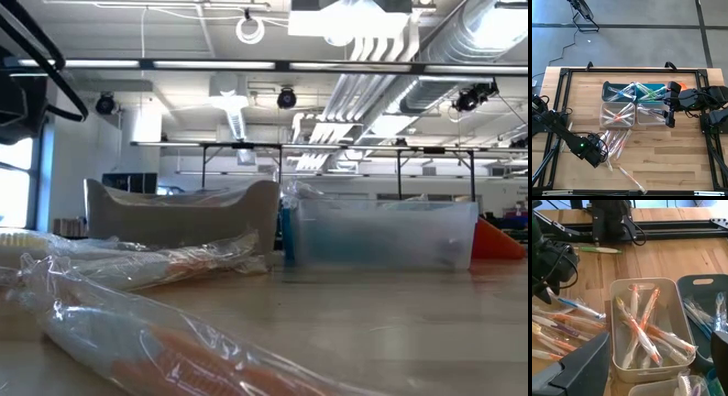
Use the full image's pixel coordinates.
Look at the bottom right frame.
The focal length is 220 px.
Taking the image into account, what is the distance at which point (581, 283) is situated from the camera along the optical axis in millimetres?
562

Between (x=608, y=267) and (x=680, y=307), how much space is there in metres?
0.25

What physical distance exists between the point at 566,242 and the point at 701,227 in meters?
0.44

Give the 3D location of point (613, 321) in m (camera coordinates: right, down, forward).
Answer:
(-0.031, 0.046, 0.448)

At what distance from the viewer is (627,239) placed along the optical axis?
0.66 meters

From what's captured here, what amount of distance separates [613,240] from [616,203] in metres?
0.11

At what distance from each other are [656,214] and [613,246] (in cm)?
23.3

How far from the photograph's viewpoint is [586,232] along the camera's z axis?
2.281 feet

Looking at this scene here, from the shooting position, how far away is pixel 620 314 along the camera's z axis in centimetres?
46.9

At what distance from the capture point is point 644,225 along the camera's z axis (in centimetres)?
72.0

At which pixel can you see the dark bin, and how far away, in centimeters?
(721, 315), 44.4 centimeters

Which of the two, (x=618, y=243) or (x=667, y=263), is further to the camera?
(x=618, y=243)

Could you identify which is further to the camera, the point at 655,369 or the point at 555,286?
the point at 555,286

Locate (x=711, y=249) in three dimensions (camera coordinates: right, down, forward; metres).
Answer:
(0.249, -0.146, 0.665)

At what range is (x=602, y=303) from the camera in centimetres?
52.4

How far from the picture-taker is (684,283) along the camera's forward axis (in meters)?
0.48

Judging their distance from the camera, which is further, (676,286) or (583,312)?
(583,312)

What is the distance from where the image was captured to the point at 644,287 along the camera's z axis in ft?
1.57
